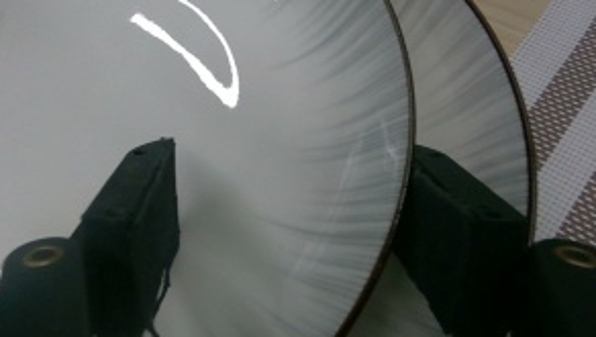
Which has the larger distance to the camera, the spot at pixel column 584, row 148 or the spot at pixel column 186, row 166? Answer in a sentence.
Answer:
That would be the spot at pixel column 584, row 148.
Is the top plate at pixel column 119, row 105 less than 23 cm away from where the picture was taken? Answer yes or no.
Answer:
yes
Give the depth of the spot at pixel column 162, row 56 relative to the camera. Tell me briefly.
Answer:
About 14.2 cm from the camera.
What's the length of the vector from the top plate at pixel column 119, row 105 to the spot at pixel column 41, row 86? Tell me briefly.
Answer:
Somewhere around 3.1 cm.
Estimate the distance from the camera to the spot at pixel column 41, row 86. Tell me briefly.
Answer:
Approximately 14.0 cm.
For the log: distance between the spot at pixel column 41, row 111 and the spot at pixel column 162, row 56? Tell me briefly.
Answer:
Looks like 4.3 cm.
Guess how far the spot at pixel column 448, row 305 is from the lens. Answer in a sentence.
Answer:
It's 7.7 cm away.
